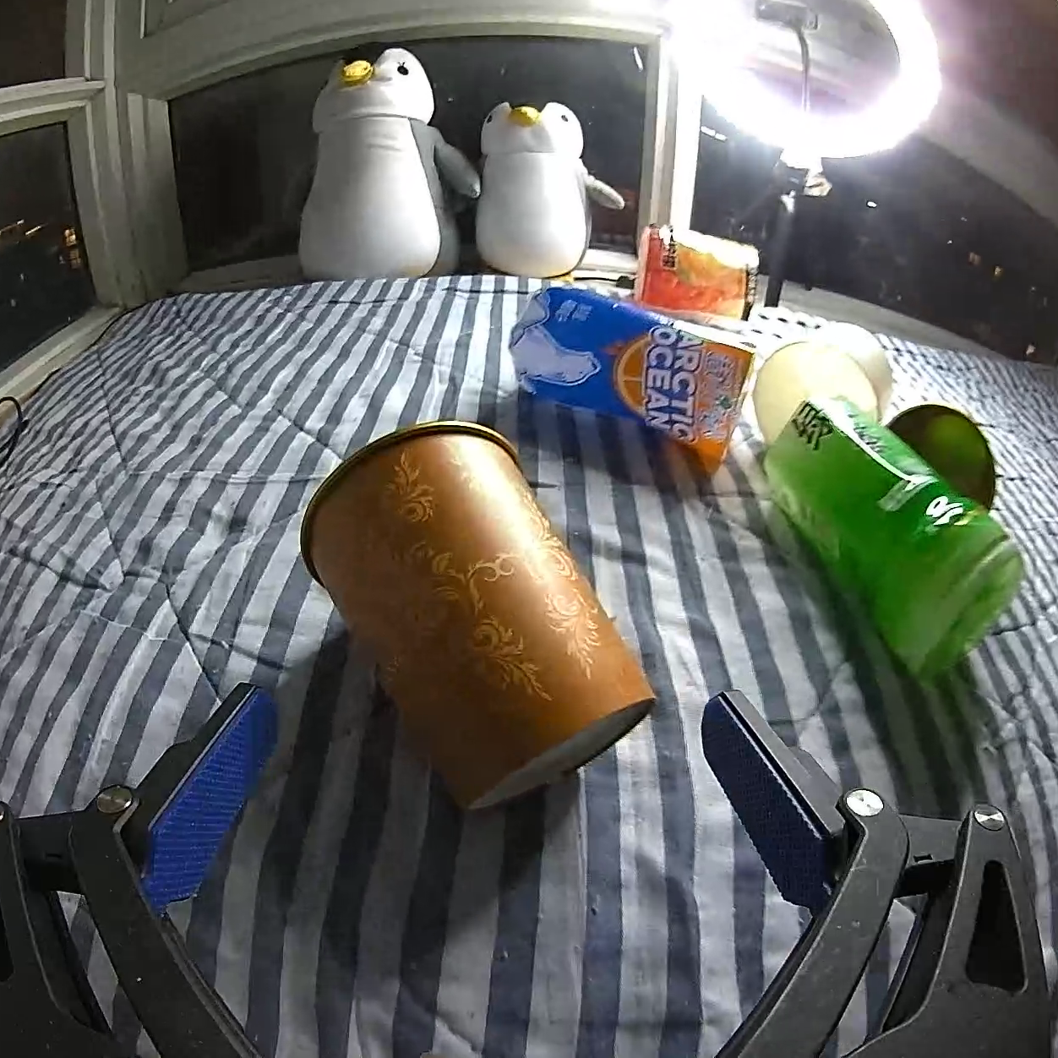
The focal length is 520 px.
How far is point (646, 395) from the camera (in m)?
0.242
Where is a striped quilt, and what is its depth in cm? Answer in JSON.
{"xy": [128, 575], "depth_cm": 19.2}
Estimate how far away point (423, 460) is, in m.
0.130
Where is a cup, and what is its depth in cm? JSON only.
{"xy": [509, 674], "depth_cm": 10.3}
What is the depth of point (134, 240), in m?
0.530
